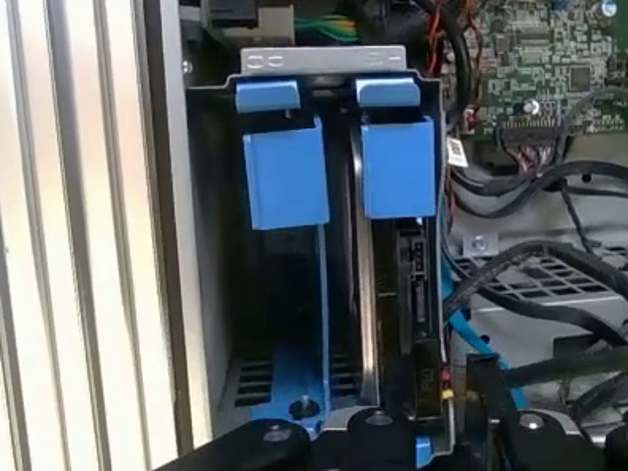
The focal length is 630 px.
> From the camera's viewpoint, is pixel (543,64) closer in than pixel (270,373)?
no
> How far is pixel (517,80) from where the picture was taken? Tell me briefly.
About 30.2 cm from the camera.
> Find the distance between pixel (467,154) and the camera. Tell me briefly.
About 31.6 cm.
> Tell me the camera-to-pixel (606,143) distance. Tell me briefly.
I'd estimate 32.2 cm.
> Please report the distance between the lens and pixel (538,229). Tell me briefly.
It's 32.8 cm away.
